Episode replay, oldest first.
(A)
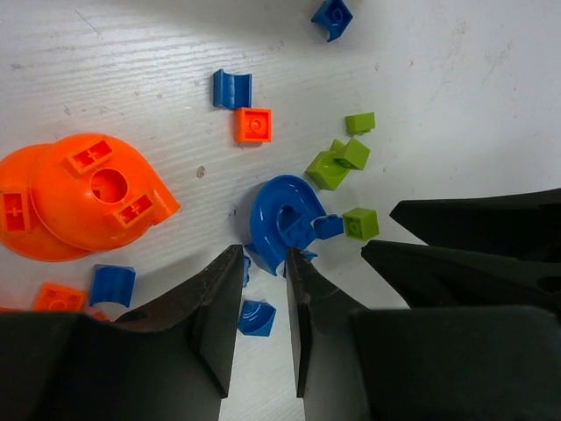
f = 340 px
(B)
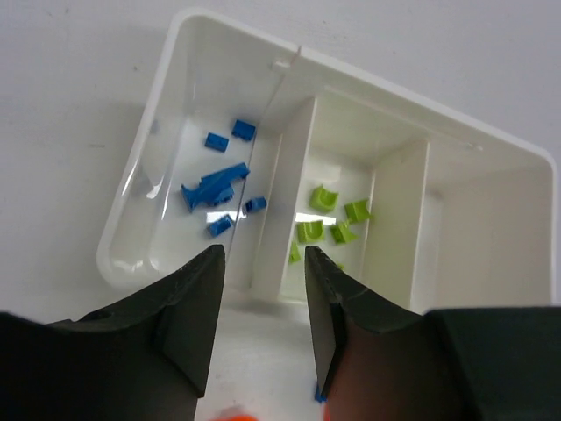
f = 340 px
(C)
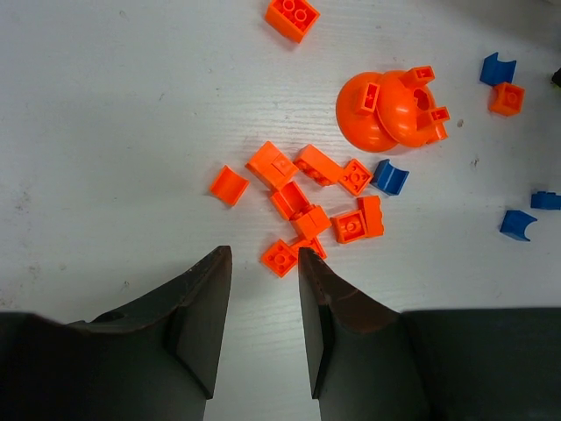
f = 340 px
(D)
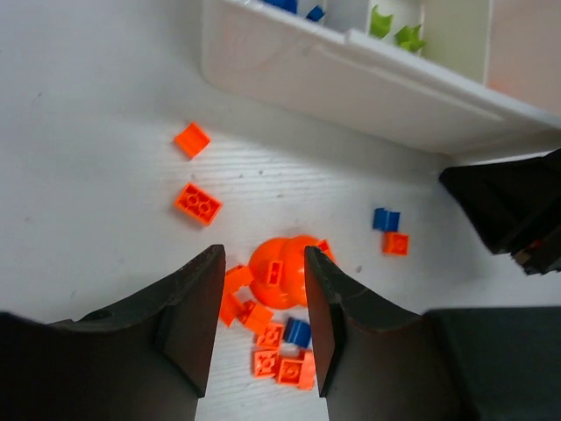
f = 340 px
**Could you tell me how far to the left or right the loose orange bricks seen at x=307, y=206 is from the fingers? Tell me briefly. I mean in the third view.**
Close to 19 millimetres right.

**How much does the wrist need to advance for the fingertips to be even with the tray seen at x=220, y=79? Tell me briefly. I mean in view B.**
120 millimetres in the pointing direction.

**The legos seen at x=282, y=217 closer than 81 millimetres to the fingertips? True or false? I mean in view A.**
True.

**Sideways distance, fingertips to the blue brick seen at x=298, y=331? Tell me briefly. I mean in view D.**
Close to 16 millimetres right.

